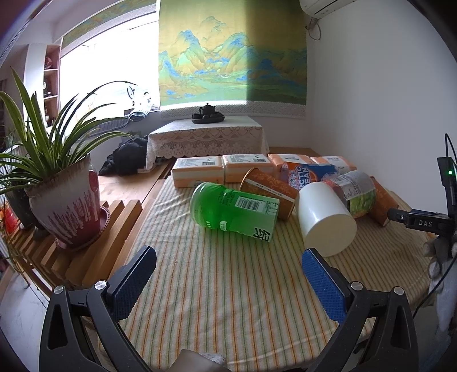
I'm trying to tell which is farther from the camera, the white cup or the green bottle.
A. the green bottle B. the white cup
A.
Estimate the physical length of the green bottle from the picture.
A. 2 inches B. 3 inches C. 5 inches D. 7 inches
C.
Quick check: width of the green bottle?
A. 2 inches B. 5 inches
A.
